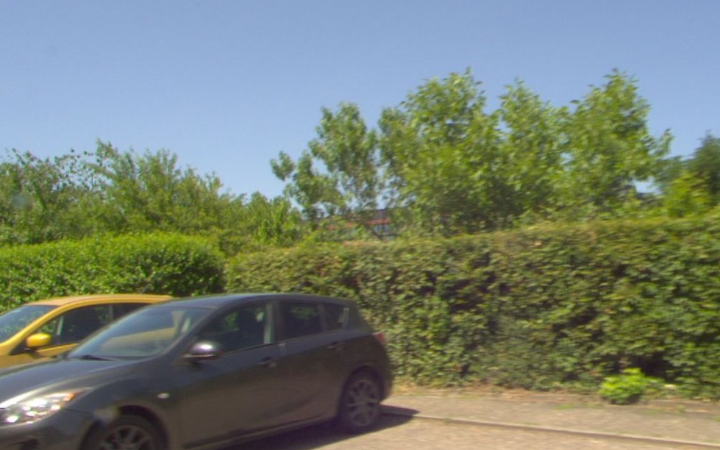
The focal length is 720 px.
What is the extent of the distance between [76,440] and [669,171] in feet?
24.7

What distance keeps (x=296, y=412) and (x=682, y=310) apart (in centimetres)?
438

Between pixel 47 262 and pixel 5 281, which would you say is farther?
pixel 5 281

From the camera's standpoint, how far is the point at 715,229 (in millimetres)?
7510

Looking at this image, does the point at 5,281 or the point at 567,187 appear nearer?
the point at 567,187

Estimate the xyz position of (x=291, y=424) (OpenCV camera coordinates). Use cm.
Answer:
(-63, 180, 678)

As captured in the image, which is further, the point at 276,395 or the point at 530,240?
the point at 530,240

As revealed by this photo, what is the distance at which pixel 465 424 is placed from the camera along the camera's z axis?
757 cm

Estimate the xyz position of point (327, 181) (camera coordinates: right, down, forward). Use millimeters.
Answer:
(-532, -715, 13146)

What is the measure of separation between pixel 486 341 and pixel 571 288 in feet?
5.00

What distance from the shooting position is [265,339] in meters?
8.27

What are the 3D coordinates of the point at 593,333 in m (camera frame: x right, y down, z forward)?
(2.86, 1.26, 8.50)

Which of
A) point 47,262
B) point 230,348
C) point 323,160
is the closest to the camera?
point 230,348

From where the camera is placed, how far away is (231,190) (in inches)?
889

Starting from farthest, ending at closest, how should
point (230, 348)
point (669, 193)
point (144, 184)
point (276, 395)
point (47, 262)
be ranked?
point (144, 184) → point (47, 262) → point (669, 193) → point (230, 348) → point (276, 395)

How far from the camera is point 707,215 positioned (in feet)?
27.1

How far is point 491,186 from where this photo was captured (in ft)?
36.1

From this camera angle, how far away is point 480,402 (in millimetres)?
8762

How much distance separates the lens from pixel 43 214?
20.2 meters

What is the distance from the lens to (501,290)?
34.8 feet

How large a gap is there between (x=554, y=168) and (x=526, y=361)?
9.56ft

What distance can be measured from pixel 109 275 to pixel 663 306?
422 inches

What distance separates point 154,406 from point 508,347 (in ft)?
16.3
